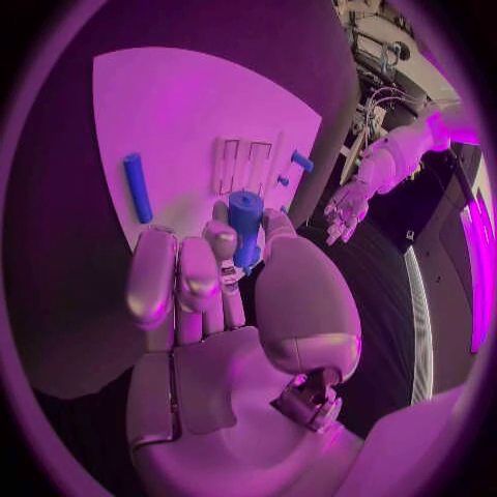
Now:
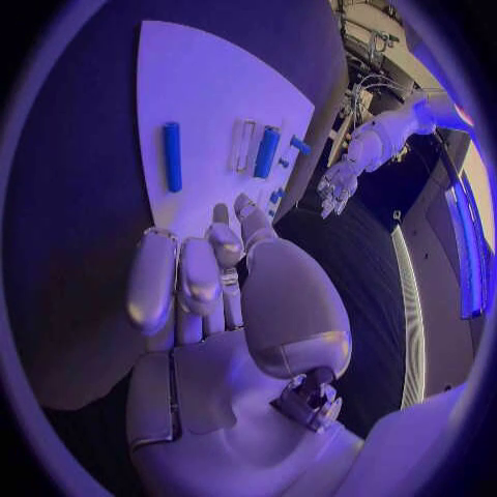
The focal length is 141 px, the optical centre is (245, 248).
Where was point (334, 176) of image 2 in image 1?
[343, 199]
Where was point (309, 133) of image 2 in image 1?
[315, 148]
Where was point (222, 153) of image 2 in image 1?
[200, 177]
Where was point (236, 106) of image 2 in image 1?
[213, 124]
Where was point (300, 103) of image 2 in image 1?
[305, 114]
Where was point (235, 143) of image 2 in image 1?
[216, 165]
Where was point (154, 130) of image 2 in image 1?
[117, 163]
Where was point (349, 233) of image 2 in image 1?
[360, 254]
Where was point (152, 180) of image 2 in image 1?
[122, 210]
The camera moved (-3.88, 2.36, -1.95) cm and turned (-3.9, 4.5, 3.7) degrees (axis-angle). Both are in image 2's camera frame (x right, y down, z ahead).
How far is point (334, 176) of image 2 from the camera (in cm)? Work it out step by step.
Match in image 1: (343, 199)
Lens distortion: too large to triangulate
Depth ≈ 35.1 cm
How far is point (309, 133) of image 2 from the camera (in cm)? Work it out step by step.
Match in image 1: (315, 148)
Lens distortion: too large to triangulate
Depth ≈ 35.5 cm
